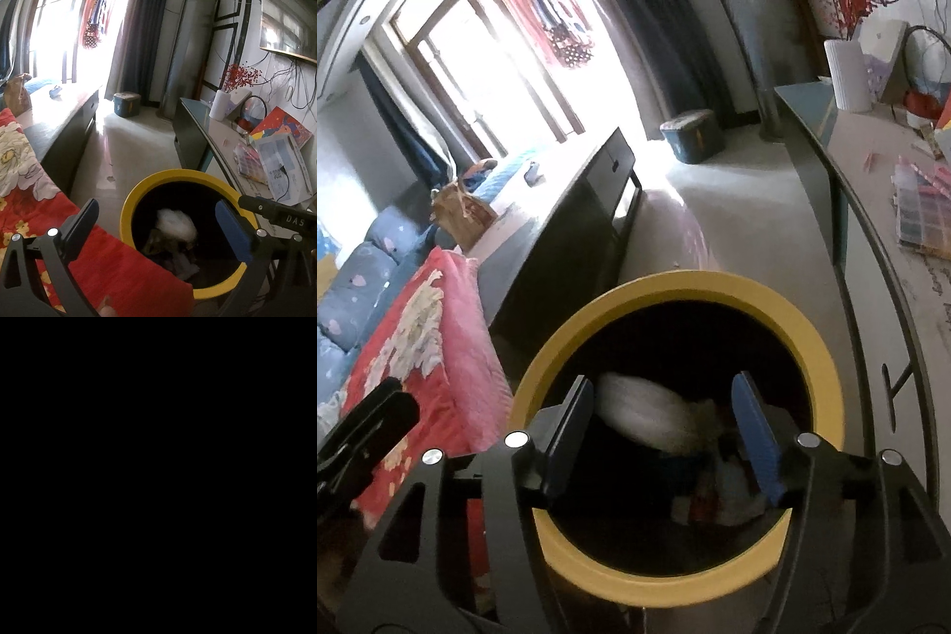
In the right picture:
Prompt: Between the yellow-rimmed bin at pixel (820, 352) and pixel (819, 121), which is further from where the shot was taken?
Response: pixel (819, 121)

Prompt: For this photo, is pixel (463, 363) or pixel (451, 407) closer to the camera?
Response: pixel (451, 407)

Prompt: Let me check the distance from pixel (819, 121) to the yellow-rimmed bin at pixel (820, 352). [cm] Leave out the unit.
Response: 64.3

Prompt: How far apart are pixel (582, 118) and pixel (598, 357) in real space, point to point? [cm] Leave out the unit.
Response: 246.8

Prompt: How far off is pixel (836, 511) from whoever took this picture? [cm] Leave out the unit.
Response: 4.4

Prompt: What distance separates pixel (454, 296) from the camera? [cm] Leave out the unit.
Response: 45.3

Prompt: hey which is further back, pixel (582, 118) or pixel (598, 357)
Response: pixel (582, 118)

